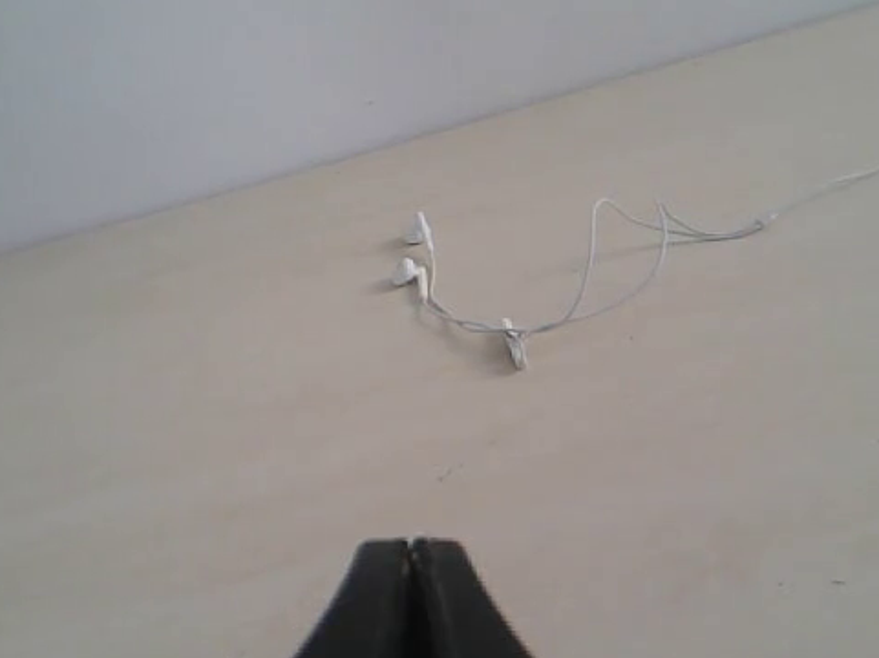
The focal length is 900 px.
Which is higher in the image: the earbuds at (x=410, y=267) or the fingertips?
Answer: the earbuds at (x=410, y=267)
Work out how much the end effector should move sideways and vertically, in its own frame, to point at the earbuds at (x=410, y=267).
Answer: 0.2 cm left and 5.5 cm down
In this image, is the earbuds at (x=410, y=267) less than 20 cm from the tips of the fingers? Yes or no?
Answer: no
